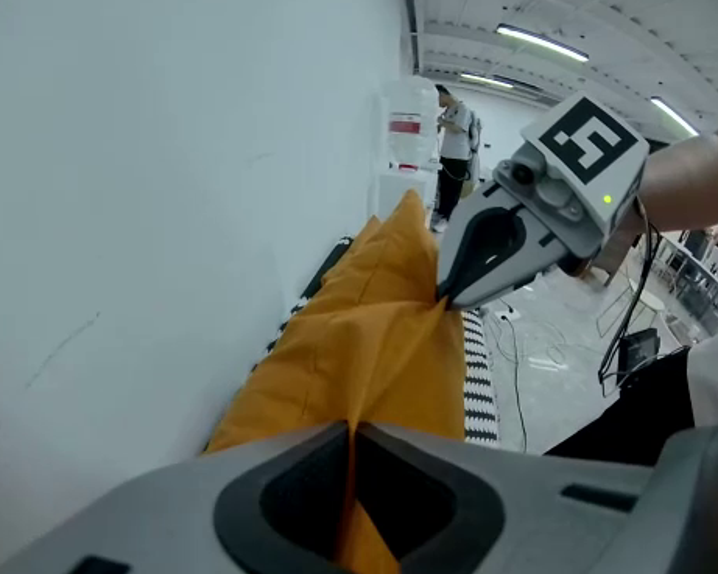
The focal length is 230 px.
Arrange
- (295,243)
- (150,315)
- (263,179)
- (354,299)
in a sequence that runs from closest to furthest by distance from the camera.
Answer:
(354,299), (150,315), (263,179), (295,243)

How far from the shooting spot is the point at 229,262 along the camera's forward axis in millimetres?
370

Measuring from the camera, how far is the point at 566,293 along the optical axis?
1.887 m

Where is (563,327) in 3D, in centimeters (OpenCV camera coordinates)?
(162.0, 28.3, 152.2)

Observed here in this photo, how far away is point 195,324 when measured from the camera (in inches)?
12.13

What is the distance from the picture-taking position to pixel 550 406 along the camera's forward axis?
102.6cm

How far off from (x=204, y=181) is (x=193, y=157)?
0.037 meters

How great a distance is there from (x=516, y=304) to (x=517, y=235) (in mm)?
1893

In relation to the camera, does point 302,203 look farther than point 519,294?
No

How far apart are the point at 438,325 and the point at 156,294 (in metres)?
0.320

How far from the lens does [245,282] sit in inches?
16.56

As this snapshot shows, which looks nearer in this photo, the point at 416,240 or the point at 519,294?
the point at 416,240

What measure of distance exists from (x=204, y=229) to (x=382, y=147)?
120.2 cm

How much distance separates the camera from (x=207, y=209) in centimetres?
30.4

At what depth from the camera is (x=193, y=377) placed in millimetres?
305

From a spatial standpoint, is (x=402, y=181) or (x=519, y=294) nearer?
(x=402, y=181)

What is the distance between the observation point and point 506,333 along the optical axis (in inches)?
56.41

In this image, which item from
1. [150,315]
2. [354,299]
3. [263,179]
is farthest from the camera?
[263,179]

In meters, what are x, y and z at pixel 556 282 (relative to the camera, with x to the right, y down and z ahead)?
(2.016, -0.090, 2.021)

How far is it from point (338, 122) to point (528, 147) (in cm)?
77.0

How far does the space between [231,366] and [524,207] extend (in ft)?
1.612

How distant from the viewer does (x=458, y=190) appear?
2.526 meters

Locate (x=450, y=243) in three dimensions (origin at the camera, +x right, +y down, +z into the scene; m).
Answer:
(0.078, -0.038, 0.193)
